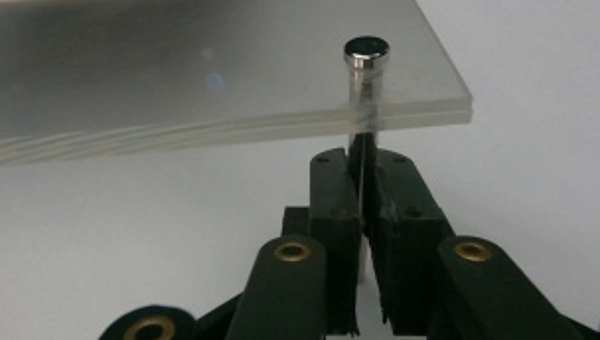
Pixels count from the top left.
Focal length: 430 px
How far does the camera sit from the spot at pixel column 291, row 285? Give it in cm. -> around 6.2 cm
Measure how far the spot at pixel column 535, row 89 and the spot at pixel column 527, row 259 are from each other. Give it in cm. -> around 7.2 cm
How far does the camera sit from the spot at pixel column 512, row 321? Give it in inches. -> around 2.1 in
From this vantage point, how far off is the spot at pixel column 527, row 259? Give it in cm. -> around 11.9 cm
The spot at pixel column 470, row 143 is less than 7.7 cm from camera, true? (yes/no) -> no
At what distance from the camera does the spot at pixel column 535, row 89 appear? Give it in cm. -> around 15.7 cm
